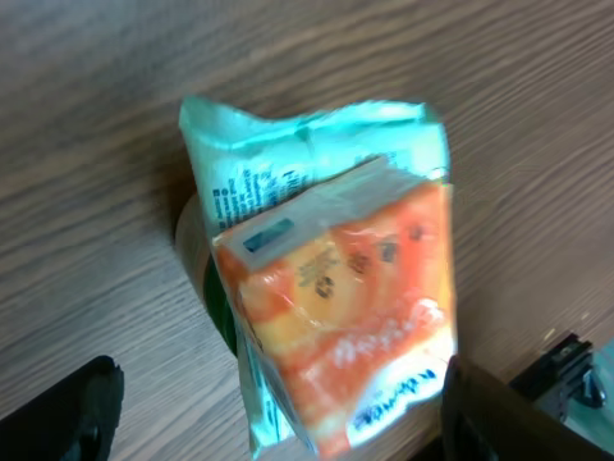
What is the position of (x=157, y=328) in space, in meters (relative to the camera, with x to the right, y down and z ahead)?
(-0.082, 0.054, 0.222)

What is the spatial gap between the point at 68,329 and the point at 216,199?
147 millimetres

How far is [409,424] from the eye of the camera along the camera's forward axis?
14.29 inches

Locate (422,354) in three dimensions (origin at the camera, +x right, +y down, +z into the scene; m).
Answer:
(0.032, 0.035, 0.119)

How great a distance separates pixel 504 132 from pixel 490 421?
0.882ft

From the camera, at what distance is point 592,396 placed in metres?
0.456

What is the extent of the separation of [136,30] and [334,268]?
0.482 ft

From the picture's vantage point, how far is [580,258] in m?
0.400

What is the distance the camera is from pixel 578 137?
339 mm

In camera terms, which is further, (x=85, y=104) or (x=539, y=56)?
(x=539, y=56)

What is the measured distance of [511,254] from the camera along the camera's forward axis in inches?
13.75

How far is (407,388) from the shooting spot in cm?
12.6

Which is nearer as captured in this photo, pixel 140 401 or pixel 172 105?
pixel 172 105

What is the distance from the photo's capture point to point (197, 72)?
189 mm

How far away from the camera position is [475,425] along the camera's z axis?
7.4 cm

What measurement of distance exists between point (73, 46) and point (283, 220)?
134mm

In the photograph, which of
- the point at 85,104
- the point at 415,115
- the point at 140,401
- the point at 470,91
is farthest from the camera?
the point at 470,91

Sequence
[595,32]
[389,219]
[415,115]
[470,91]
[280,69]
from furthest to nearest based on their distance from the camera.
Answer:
[595,32]
[470,91]
[280,69]
[415,115]
[389,219]

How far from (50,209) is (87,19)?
3.24 inches

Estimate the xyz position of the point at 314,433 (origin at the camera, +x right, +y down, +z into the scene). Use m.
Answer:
(0.002, 0.055, 0.112)

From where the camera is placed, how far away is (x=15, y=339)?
18.9cm

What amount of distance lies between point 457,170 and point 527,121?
68mm

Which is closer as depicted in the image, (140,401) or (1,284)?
(1,284)
